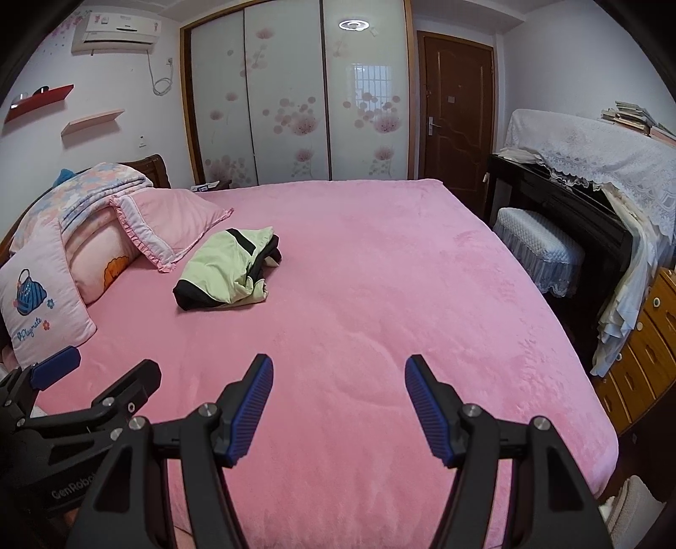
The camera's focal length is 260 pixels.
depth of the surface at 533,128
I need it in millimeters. 1127
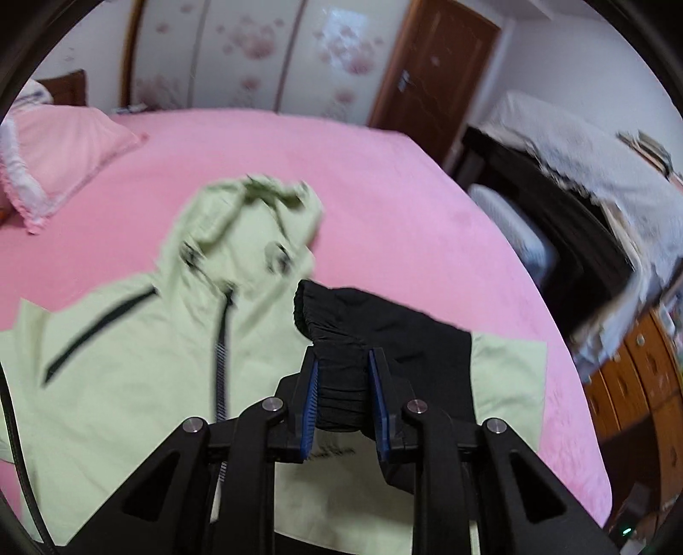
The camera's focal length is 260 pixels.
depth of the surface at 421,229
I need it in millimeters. 523
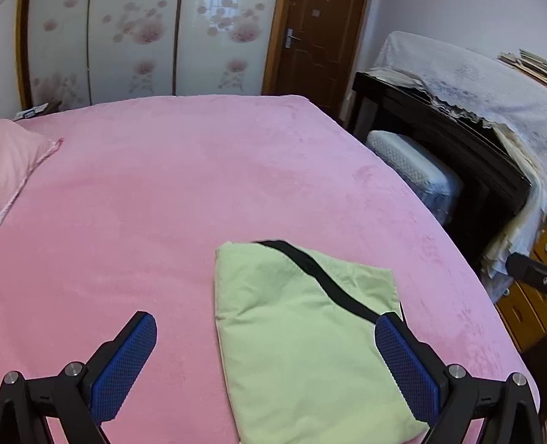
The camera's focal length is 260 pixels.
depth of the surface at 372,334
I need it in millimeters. 330
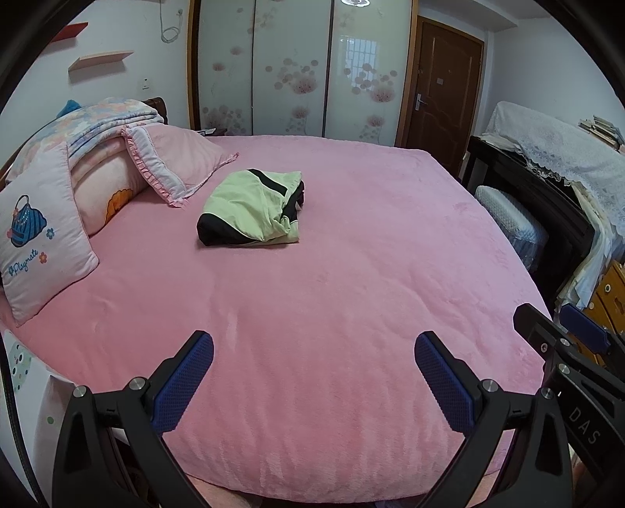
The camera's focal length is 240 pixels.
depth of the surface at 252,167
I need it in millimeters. 1014
